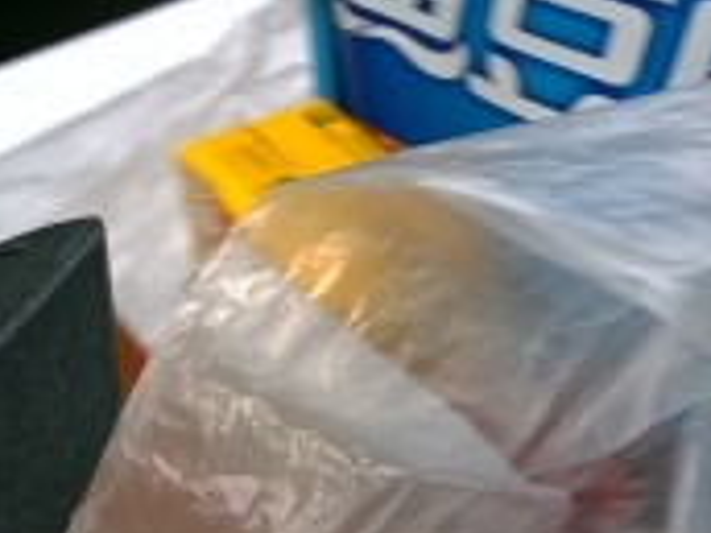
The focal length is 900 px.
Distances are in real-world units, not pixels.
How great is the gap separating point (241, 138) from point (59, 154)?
207 mm

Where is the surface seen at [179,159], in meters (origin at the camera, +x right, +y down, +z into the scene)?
(-0.040, -0.025, 0.207)

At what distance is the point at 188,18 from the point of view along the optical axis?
47.7 cm

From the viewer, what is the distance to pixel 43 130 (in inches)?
15.86

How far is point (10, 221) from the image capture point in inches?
14.10

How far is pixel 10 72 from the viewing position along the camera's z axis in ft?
1.433

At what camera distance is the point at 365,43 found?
21.0 cm

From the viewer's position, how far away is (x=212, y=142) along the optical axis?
20.9cm

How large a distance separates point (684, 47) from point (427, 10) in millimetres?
59

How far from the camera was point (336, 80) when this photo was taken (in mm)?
226

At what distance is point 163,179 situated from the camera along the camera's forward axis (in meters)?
0.375

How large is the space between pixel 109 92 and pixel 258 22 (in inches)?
3.71

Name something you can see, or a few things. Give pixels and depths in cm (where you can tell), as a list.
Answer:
- yellow box [279, 150]: 20.4 cm
- bag [518, 320]

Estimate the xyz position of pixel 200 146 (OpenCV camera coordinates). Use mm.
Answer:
(-36, -28, 208)
